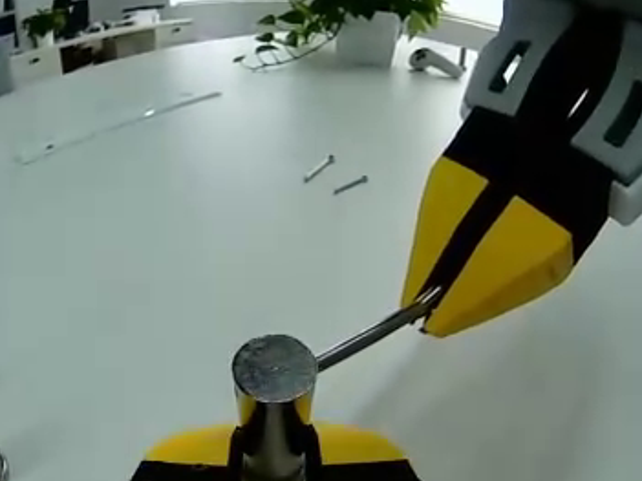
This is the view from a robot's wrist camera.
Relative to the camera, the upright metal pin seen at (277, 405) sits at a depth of 78mm.
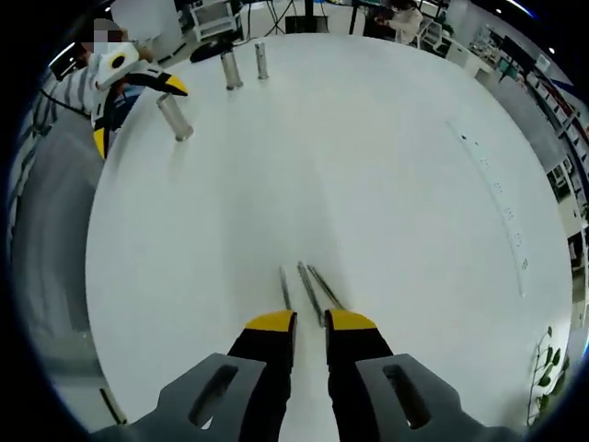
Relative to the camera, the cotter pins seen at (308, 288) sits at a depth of 136mm.
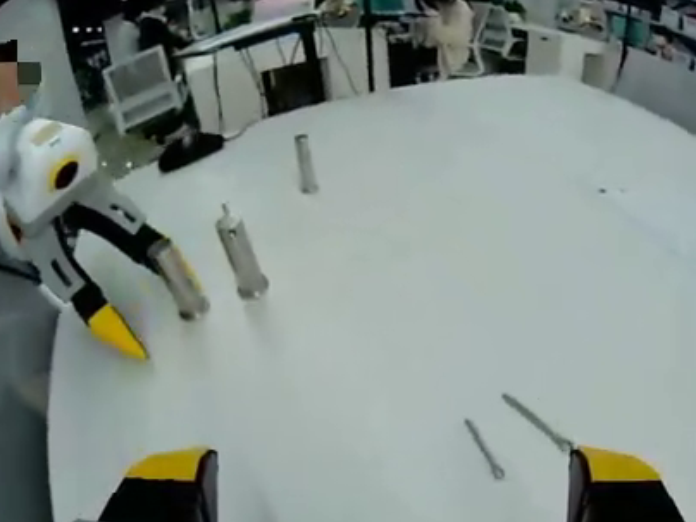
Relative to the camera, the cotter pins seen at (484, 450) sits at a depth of 160mm.
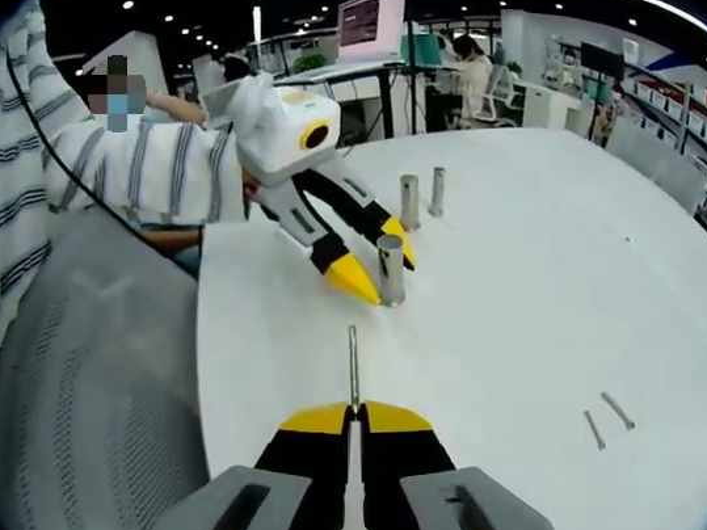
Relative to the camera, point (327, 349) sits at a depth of 215mm.
